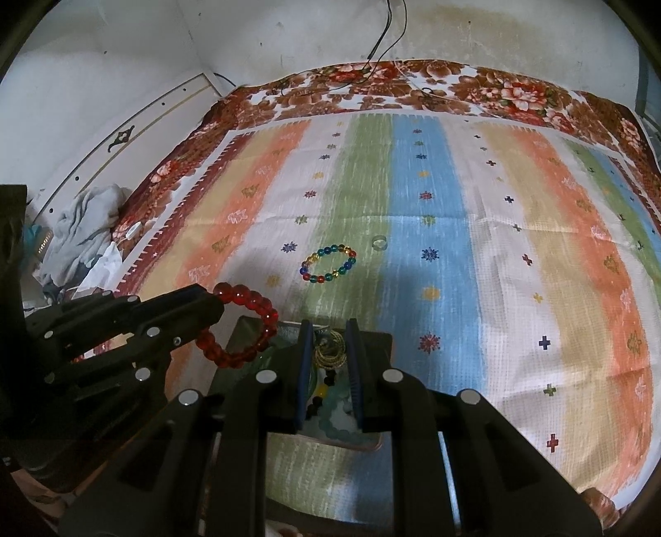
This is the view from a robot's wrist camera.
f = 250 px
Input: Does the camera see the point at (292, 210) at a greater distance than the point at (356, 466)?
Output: Yes.
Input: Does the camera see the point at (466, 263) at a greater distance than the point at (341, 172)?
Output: No.
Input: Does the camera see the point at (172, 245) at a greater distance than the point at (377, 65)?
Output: No.
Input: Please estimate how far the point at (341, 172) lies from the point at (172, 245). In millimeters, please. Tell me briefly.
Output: Roughly 359 millimetres in a straight line.
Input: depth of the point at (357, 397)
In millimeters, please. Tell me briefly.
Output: 71 millimetres.
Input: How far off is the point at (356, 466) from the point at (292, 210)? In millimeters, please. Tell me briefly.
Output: It comes to 370 millimetres.
